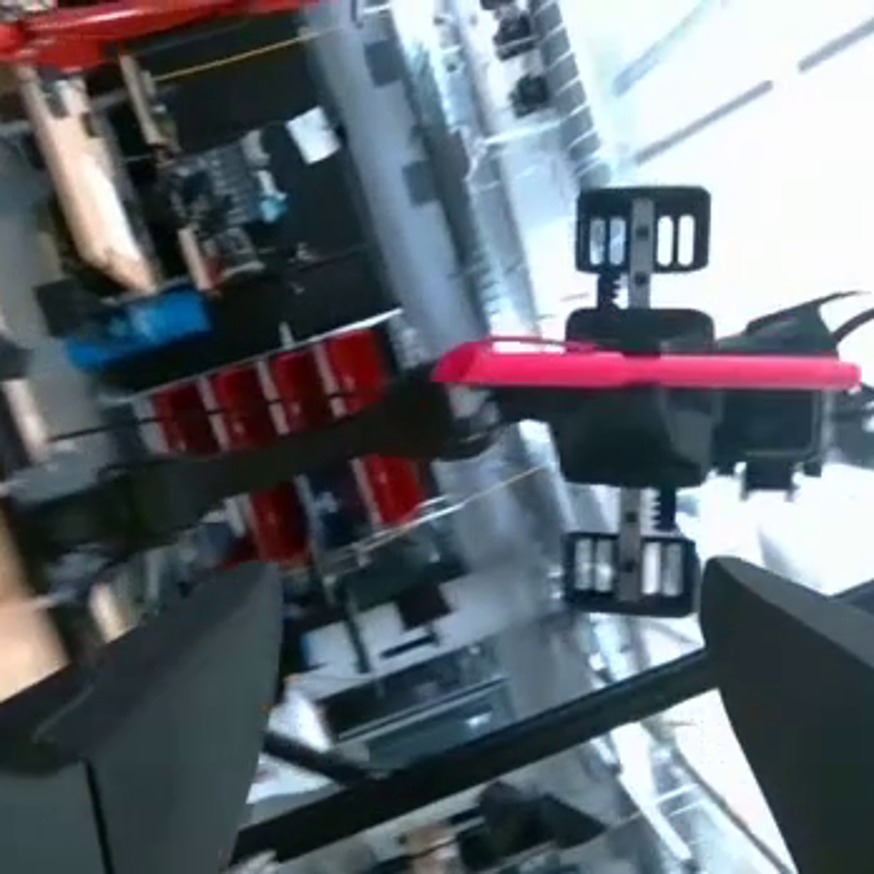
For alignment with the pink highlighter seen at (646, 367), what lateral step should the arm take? 65mm to the right
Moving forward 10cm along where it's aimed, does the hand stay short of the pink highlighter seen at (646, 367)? yes
